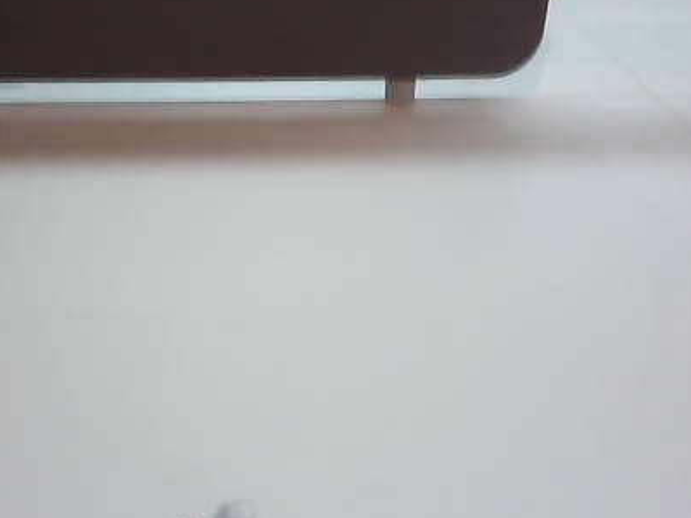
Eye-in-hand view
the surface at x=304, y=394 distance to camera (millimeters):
336
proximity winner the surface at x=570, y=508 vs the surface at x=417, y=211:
surface at x=570, y=508
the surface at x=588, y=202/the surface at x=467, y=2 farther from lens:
surface at x=467, y=2
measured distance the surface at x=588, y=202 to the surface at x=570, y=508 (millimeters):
244
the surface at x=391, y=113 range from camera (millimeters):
608
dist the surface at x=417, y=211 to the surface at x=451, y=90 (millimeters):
211
